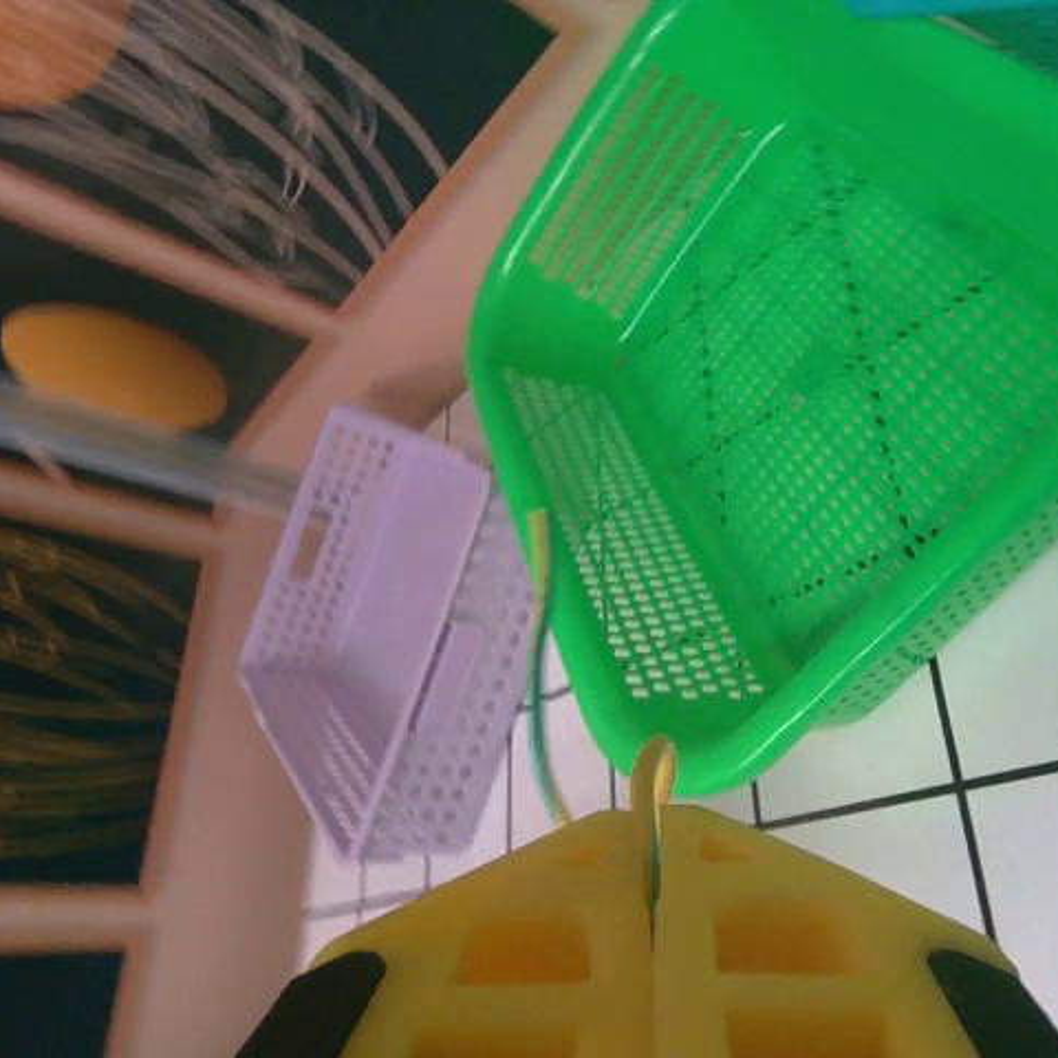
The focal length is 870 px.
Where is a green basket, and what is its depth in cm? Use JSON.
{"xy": [854, 353], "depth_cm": 41.4}
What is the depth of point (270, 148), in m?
0.569
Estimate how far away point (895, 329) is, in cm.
39.8
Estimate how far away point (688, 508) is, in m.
0.468
